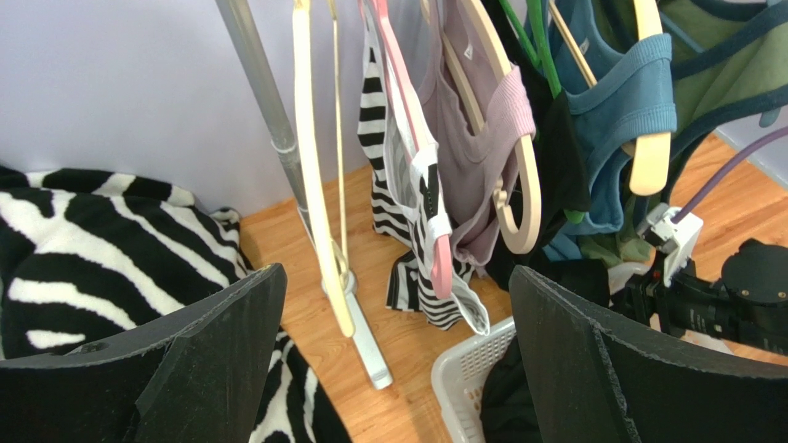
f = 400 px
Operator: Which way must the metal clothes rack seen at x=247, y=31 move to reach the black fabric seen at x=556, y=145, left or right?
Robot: Right
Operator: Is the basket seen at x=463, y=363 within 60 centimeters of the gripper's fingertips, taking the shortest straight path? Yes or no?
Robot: Yes
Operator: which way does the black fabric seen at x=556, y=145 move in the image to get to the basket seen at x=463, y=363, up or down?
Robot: Down
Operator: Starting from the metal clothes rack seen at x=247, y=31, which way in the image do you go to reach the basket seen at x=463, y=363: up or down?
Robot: Down
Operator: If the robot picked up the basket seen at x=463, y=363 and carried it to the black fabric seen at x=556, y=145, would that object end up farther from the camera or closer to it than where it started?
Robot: Closer
